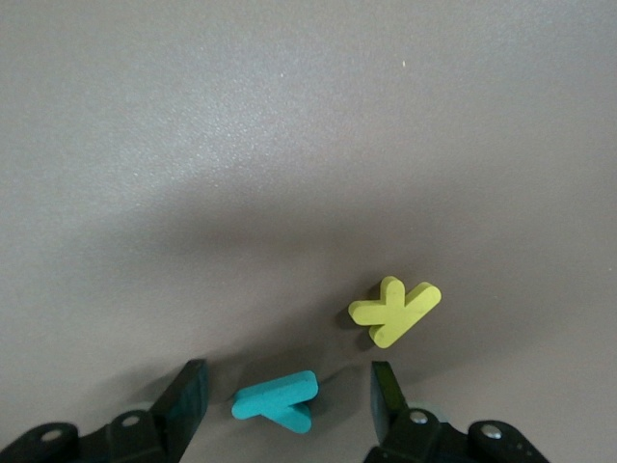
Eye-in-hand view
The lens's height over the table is 14.5 centimetres.
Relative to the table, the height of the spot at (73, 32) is 0.0 centimetres.
